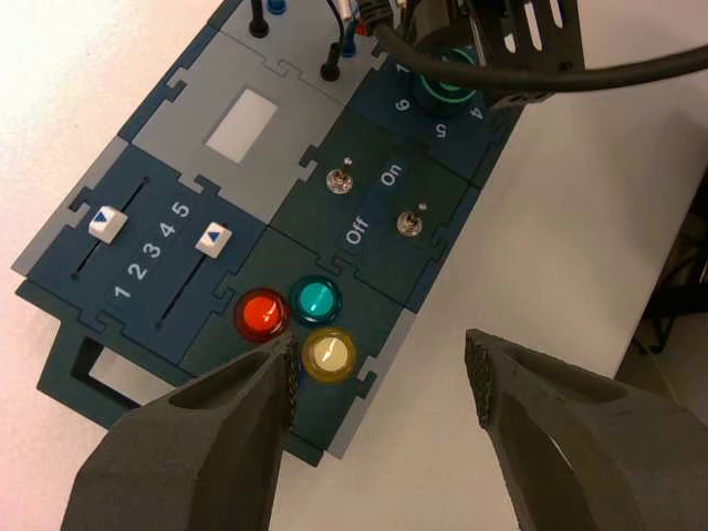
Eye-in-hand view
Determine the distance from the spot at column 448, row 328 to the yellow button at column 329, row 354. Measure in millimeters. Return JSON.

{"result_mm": 151}

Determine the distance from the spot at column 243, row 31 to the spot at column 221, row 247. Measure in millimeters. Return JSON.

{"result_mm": 150}

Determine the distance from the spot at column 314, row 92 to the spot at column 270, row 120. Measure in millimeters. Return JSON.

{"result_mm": 36}

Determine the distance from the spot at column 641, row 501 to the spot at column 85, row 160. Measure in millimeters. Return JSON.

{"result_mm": 405}

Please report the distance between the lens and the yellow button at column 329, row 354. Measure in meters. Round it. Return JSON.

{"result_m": 0.28}

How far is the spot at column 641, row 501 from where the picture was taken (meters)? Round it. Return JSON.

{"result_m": 0.07}

